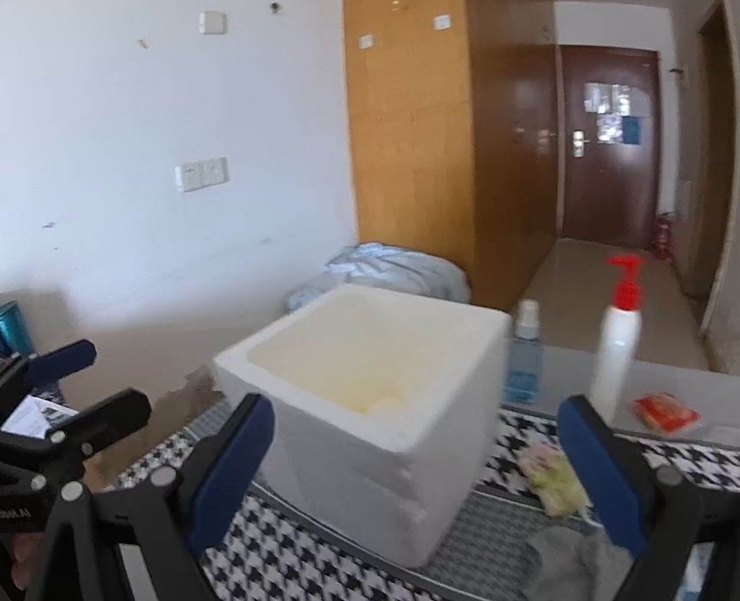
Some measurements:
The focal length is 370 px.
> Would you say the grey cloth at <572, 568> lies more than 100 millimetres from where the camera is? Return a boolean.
true
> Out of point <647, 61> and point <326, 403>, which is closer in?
point <326, 403>
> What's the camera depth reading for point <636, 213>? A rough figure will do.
~2873 millimetres
